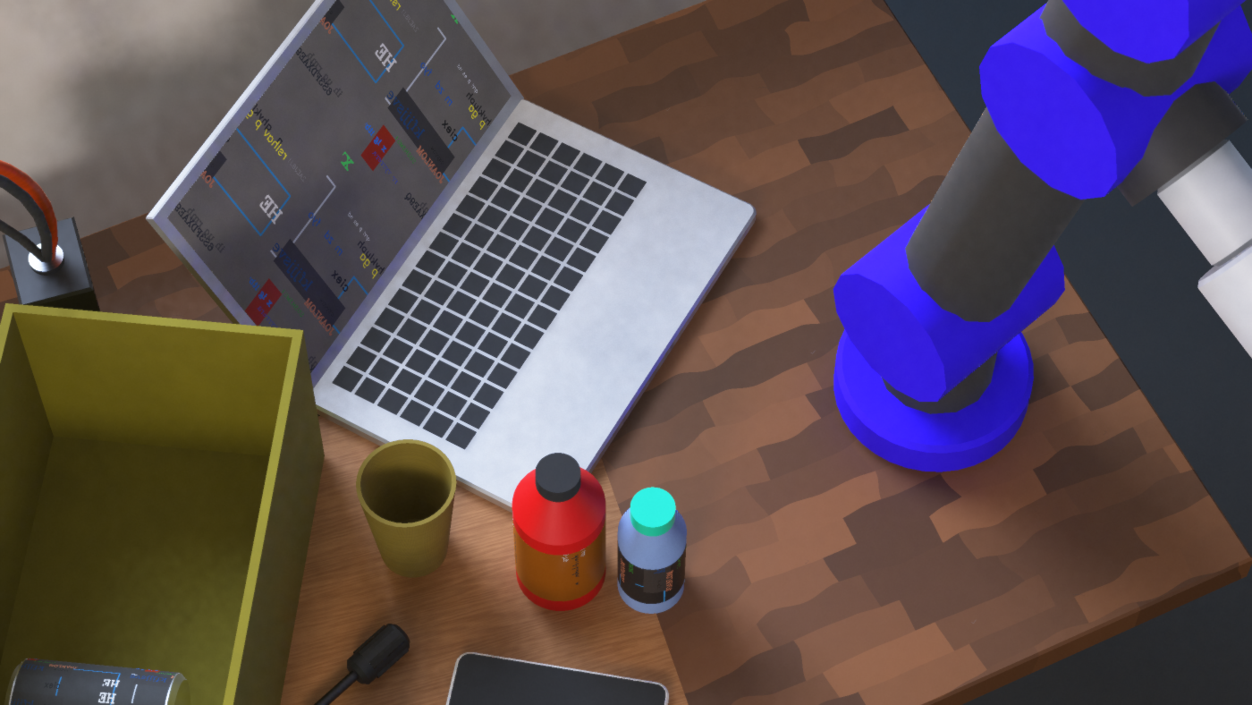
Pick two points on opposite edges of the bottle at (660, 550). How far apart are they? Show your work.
Real size ≈ 4.5 cm
Opposite edges: (617, 550), (685, 550)
Apparent size = 685 - 617 = 68 px
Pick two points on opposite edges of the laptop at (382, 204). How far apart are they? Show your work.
Real size ≈ 35.4 cm
Opposite edges: (235, 103), (647, 387)
Apparent size = √((647 - 235)² + (387 - 103)²) = 500 px
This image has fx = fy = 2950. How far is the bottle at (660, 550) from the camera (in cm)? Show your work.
Depth = focal length · real size / apparent size = 2950 · 4.5 / 68 = 195.2 cm
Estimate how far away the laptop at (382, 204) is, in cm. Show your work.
Depth = focal length · real size / apparent size = 2950 · 35.4 / 500 = 208.9 cm
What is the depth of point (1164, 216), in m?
3.156
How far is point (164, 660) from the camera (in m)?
2.007
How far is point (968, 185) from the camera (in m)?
1.822
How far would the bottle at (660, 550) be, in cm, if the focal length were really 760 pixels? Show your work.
Depth = focal length · real size / apparent size = 760 · 4.5 / 68 = 50.3 cm
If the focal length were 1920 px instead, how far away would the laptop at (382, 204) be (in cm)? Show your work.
Depth = focal length · real size / apparent size = 1920 · 35.4 / 500 = 135.9 cm
